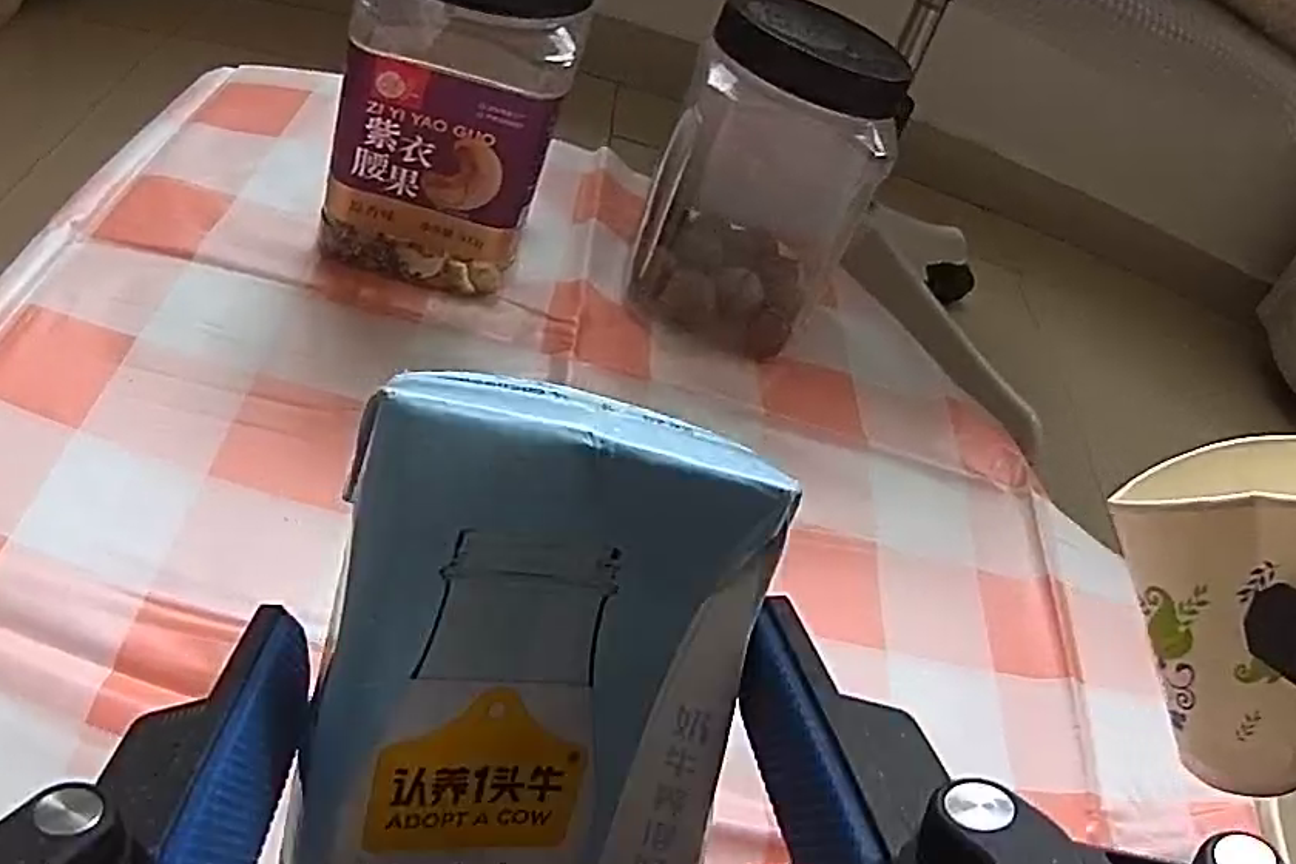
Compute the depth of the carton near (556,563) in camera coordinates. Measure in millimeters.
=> 97 millimeters.
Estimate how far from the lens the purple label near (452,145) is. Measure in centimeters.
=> 39.2 centimeters.
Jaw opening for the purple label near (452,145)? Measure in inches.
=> 3.5 inches.
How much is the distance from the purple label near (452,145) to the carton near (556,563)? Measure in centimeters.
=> 32.1 centimeters.
